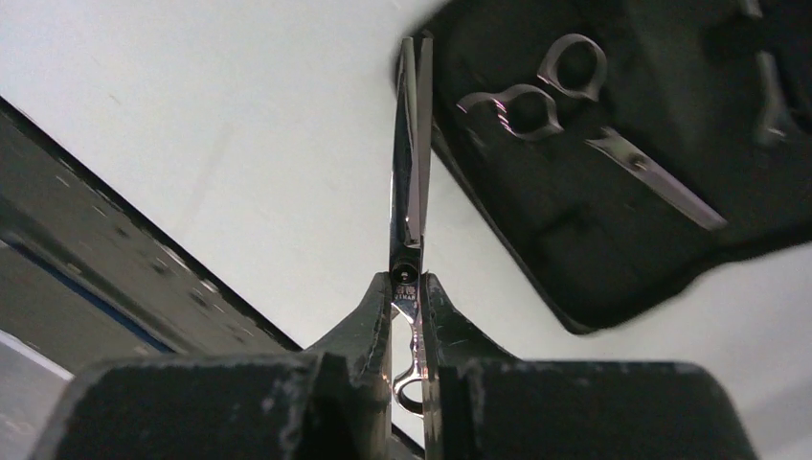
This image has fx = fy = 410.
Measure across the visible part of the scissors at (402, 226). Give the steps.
True size: about 1.1 cm
Endpoints: (389, 226), (424, 227)
Size in the image = sqrt((424 - 389)^2 + (227 - 226)^2) = 35 px
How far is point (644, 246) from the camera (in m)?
0.245
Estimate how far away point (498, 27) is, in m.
0.190
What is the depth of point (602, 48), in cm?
19.4
